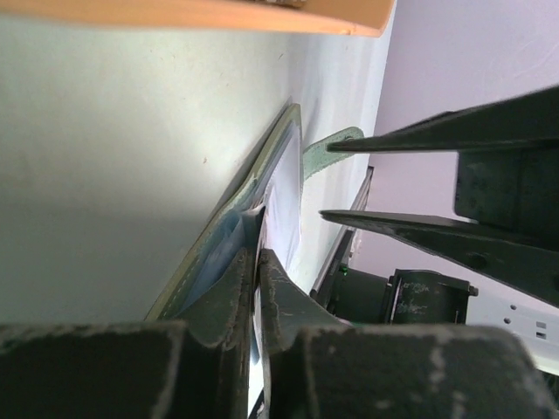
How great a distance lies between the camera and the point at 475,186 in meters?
0.206

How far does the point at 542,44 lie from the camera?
0.548 meters

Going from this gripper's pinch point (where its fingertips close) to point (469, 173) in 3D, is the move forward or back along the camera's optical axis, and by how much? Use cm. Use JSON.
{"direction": "forward", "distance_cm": 6.1}

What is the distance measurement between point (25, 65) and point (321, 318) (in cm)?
7.3

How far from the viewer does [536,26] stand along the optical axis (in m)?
0.541

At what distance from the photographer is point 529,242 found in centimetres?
15.7

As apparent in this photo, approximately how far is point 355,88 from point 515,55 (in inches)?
13.87

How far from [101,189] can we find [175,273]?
0.046m

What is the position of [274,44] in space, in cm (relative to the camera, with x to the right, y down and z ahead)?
(-0.2, -6.9, 15.6)

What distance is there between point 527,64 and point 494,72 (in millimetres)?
40

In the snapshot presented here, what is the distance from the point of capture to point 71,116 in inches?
2.76

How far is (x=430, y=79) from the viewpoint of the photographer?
0.616 m

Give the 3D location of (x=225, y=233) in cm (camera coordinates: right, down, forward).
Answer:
(-2.1, 0.9, 14.3)

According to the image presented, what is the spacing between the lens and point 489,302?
39.6 cm

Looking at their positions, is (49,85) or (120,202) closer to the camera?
(49,85)

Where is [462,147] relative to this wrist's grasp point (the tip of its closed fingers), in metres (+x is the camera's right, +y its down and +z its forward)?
(0.091, -0.046, 0.022)

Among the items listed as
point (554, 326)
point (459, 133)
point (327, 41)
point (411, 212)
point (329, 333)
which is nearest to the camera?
point (329, 333)

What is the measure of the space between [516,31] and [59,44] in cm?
65.4

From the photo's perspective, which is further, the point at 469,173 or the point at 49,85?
the point at 469,173

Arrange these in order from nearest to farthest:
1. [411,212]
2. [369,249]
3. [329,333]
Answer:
[329,333]
[411,212]
[369,249]

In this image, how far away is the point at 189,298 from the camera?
12.5cm

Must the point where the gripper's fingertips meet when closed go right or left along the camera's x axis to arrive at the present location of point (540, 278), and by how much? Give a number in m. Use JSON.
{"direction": "right", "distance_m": 0.110}

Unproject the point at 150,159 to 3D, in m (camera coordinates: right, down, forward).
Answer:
(-0.034, -0.013, 0.096)

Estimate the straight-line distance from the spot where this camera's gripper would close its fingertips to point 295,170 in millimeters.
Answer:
72

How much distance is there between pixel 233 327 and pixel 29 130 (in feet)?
0.172

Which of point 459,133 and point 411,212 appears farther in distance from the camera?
point 411,212

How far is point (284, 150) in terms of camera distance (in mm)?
183
